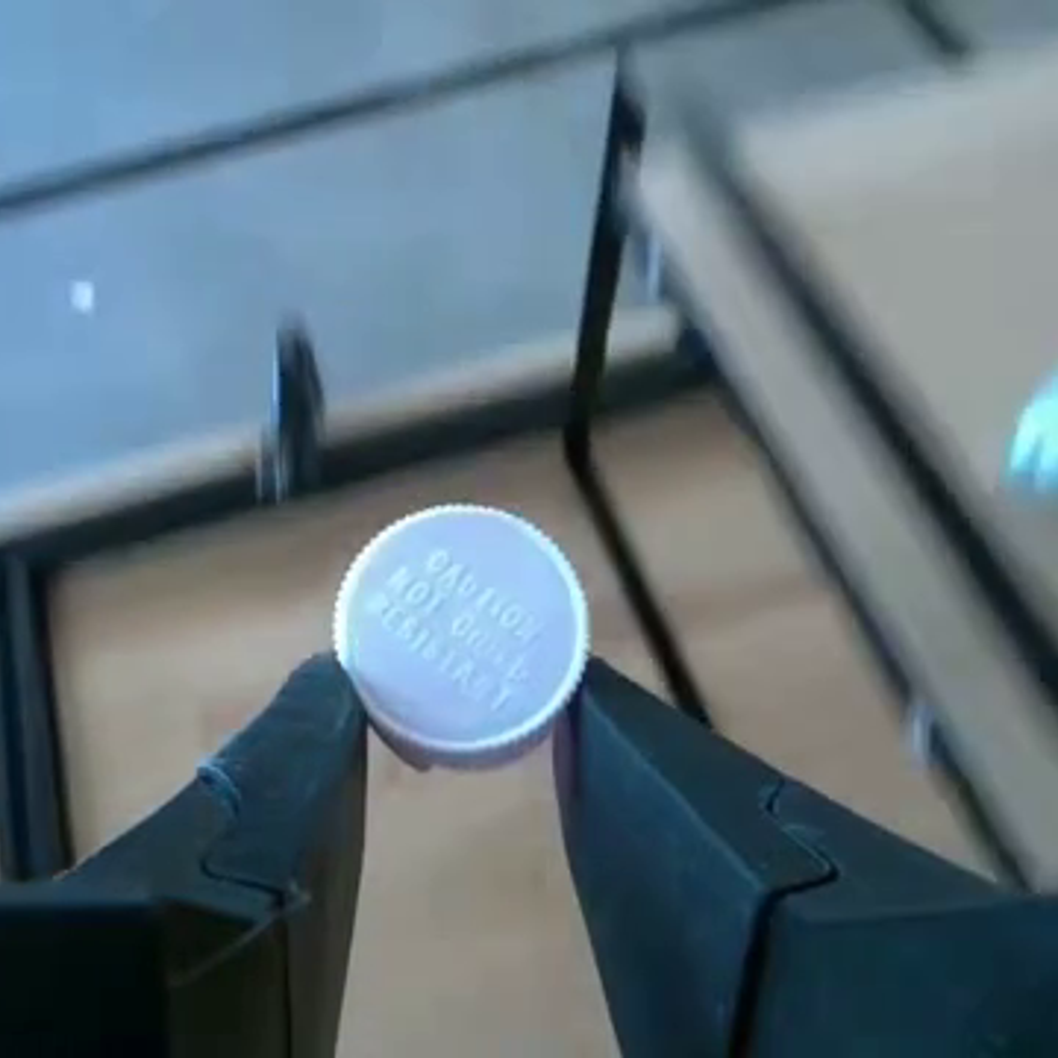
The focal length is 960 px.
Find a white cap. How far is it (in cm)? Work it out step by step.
Pixel: (459, 636)
Endpoints: (401, 518), (531, 748)
Size in pixels = sqrt((531 - 401)^2 + (748 - 518)^2) = 264 px
Physical size ≈ 2.8 cm
Depth = focal length * physical size / size in pixels = 960 * 2.8 / 264 = 10.2 cm
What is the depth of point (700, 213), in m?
0.247
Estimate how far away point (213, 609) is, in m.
0.379
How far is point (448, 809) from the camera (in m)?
0.338
